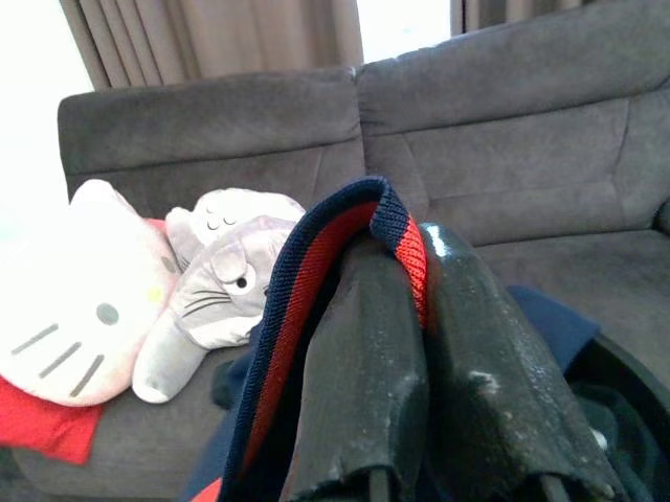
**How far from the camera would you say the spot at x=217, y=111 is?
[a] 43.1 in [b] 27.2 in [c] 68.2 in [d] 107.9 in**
a

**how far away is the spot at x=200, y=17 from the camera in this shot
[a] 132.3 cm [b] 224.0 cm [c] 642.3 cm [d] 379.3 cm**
a

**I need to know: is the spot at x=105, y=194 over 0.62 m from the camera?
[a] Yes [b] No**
a

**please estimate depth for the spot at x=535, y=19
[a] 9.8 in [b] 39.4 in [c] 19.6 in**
b

